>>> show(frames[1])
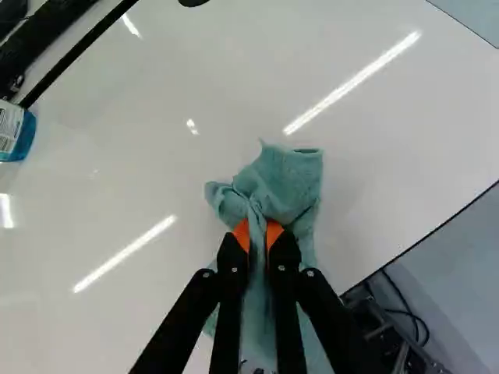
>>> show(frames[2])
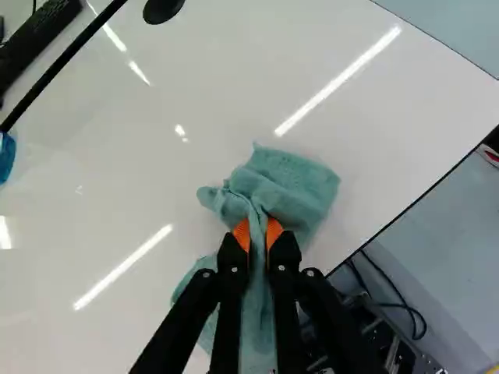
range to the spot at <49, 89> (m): 0.364
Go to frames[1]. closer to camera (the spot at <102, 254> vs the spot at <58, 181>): spot at <102, 254>
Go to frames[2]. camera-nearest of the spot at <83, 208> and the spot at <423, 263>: spot at <83, 208>
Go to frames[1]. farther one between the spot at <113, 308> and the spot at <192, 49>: spot at <192, 49>
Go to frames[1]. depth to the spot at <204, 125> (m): 0.264
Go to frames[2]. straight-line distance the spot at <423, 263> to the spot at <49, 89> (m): 1.344
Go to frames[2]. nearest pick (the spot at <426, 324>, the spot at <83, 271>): spot at <83, 271>
